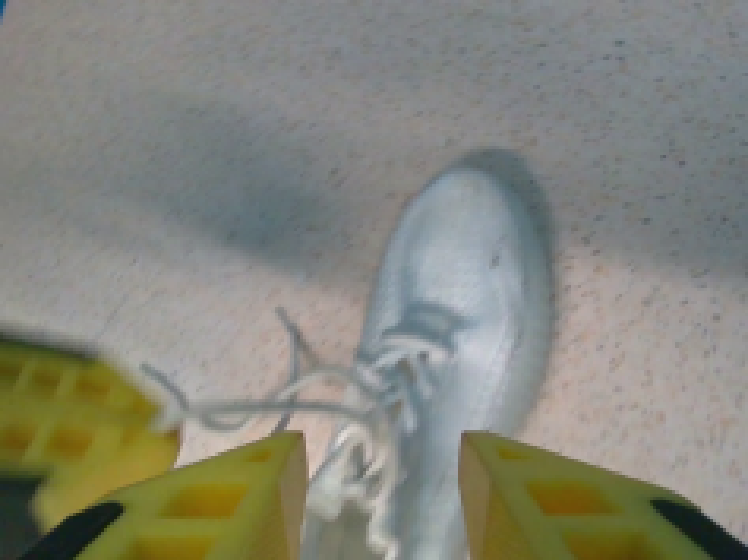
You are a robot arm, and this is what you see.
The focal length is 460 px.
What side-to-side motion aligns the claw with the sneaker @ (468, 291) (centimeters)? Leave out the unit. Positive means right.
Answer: 4.3
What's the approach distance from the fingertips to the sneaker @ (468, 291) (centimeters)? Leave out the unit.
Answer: 12.9
